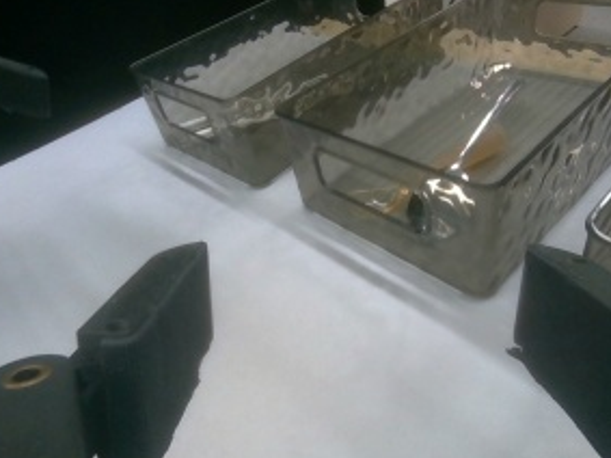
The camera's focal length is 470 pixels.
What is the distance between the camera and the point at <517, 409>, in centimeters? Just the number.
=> 20.0
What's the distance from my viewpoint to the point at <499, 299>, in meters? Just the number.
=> 0.244
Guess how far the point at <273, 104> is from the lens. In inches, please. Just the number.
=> 13.3
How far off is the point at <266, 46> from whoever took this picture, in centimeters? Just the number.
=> 49.8
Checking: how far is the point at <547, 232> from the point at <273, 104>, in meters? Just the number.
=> 0.200
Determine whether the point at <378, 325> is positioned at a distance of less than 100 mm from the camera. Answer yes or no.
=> No.
